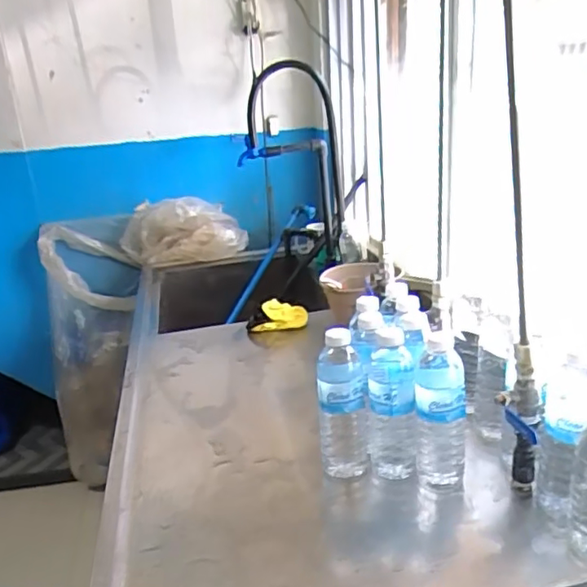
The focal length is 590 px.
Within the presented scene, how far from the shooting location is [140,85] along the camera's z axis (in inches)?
68.32

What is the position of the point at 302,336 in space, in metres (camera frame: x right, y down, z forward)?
(0.018, 0.092, 1.261)

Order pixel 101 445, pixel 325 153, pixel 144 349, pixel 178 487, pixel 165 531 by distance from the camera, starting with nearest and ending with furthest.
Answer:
pixel 165 531, pixel 178 487, pixel 144 349, pixel 325 153, pixel 101 445

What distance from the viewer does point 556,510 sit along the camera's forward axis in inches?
27.42

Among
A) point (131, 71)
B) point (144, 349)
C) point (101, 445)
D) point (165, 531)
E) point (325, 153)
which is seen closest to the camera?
point (165, 531)

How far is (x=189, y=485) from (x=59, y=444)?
1701mm

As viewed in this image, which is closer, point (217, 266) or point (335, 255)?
point (335, 255)

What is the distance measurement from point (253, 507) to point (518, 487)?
33.6 centimetres

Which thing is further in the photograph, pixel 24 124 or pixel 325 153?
pixel 24 124

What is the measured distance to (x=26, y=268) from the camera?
187.4cm

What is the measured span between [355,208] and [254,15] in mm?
584

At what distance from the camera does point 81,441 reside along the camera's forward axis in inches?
78.37

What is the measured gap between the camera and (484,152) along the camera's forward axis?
4.842 feet

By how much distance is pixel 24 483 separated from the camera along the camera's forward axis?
2144mm

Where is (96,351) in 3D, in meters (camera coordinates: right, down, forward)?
(-0.621, 0.184, 1.856)

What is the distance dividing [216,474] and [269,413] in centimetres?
16.3

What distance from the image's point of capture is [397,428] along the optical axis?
2.624ft

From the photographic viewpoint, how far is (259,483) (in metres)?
0.80

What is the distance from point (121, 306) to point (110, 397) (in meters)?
0.30

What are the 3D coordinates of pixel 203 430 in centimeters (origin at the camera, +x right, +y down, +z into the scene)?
(-14.6, 22.1, 95.3)

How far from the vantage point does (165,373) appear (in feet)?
3.65

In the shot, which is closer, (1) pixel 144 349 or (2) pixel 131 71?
(1) pixel 144 349

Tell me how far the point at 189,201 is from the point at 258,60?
1.578ft
